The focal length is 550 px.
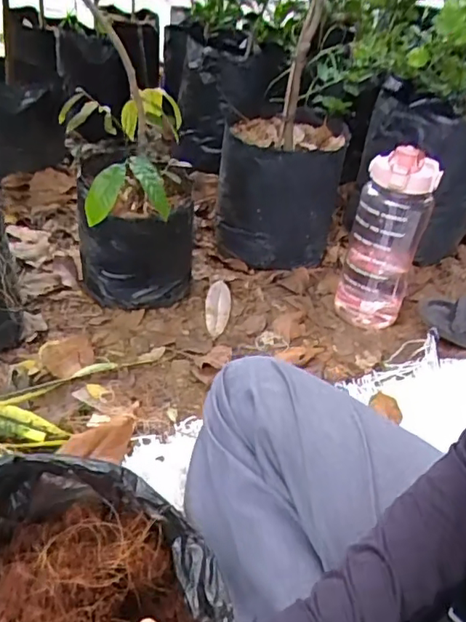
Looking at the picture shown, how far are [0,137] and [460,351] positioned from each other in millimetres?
1016

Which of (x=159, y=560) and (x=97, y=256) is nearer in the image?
(x=159, y=560)

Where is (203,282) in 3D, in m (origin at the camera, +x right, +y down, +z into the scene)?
(-0.056, -0.053, 1.036)

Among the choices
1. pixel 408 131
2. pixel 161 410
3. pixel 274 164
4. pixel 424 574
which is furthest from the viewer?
pixel 408 131

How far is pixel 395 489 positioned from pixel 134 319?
53.8cm

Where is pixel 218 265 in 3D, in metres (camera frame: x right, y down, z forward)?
(-0.029, -0.088, 1.088)

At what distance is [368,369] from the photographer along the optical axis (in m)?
0.863

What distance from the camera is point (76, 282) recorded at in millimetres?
966

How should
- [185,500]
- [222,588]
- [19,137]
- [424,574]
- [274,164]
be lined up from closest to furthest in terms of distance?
1. [424,574]
2. [222,588]
3. [185,500]
4. [274,164]
5. [19,137]

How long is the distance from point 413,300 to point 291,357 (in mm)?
356

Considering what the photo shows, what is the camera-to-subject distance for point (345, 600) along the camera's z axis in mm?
362

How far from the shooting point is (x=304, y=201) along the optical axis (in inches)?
40.90

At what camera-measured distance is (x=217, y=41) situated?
1.693 metres

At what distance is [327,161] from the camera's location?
100.6cm

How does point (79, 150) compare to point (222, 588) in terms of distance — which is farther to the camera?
point (79, 150)

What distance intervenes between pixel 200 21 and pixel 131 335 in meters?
1.059

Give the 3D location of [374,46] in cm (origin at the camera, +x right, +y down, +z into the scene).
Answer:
(26.9, -50.4, 107.2)

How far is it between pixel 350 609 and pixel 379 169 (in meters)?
0.684

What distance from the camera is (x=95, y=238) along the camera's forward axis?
866 millimetres

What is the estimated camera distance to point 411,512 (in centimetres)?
39.2

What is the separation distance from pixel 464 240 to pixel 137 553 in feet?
3.564

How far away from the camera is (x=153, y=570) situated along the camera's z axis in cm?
48.3

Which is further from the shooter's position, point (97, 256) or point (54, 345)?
point (97, 256)
